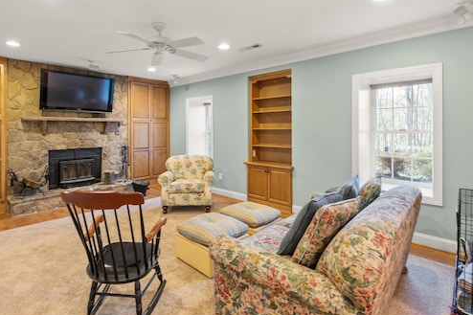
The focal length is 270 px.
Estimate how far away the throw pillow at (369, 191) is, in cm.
224.0
